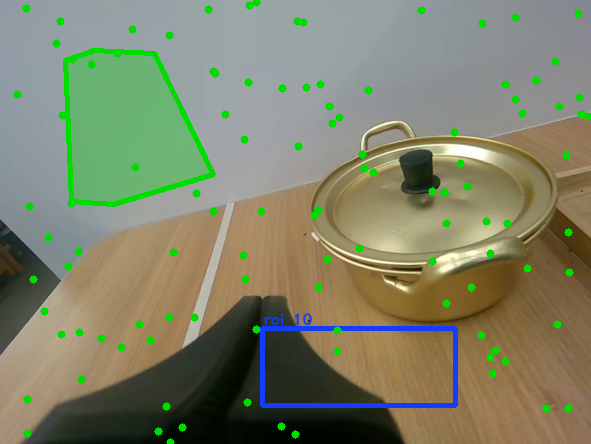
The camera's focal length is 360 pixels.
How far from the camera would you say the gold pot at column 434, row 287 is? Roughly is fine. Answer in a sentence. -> Along the camera's viewing axis, the gold pot at column 434, row 287 is 19cm out.
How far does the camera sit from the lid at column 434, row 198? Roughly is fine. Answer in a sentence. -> Measured from the camera, the lid at column 434, row 198 is 25cm away.
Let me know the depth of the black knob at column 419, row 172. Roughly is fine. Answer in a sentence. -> From the viewpoint of this photo, the black knob at column 419, row 172 is 25cm away.
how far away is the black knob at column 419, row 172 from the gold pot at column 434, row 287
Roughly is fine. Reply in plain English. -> Straight-line distance, the gold pot at column 434, row 287 to the black knob at column 419, row 172: 9cm.
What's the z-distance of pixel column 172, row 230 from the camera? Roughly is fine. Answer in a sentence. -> The camera sees pixel column 172, row 230 at a depth of 48cm.
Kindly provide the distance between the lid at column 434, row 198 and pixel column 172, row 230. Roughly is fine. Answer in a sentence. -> The 3D distance between the lid at column 434, row 198 and pixel column 172, row 230 comes to 36cm.
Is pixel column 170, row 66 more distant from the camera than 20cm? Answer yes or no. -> yes
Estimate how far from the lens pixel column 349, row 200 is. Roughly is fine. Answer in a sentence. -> The camera sees pixel column 349, row 200 at a depth of 29cm.
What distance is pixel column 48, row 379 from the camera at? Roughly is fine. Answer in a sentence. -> The depth of pixel column 48, row 379 is 31cm.
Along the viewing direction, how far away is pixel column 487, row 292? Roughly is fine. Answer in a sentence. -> The camera's distance to pixel column 487, row 292 comes out to 23cm.
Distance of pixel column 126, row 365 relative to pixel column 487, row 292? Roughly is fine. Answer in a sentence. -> A string stretched from pixel column 487, row 292 to pixel column 126, row 365 would measure 29cm.
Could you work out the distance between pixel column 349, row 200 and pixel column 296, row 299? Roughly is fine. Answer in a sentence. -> In the real scene, pixel column 349, row 200 and pixel column 296, row 299 are separated by 10cm, point to point.
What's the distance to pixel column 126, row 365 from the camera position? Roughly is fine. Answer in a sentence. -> The camera sees pixel column 126, row 365 at a depth of 30cm.
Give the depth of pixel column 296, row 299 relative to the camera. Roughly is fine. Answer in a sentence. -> The range from the camera to pixel column 296, row 299 is 31cm.
